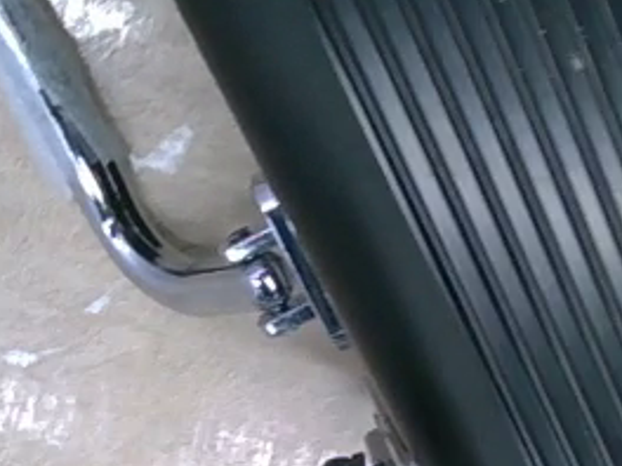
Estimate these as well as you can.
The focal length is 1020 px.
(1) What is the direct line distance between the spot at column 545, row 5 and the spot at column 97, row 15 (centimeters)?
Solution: Around 9.1 cm, point to point.
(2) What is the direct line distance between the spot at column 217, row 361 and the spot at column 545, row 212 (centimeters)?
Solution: Around 9.1 cm, point to point.
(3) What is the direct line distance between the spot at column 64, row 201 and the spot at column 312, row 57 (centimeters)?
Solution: Around 8.2 cm, point to point.
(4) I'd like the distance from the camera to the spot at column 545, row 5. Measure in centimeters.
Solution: The depth is 14.3 cm.
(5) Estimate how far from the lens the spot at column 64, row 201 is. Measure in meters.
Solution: Approximately 0.206 m.
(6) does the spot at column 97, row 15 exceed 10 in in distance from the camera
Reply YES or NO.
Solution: NO
